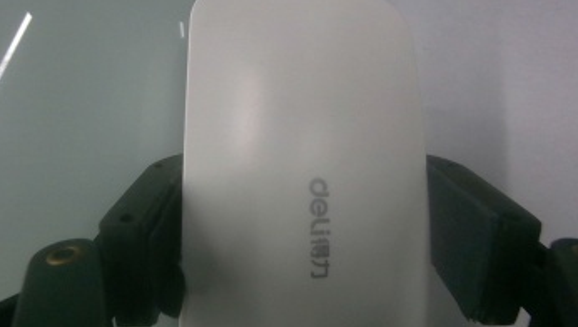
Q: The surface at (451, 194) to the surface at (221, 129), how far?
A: Approximately 51mm
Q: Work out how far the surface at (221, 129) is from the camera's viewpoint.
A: Approximately 81mm
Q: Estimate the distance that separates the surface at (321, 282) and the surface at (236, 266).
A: Approximately 19mm
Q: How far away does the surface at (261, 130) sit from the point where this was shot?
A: Approximately 82mm
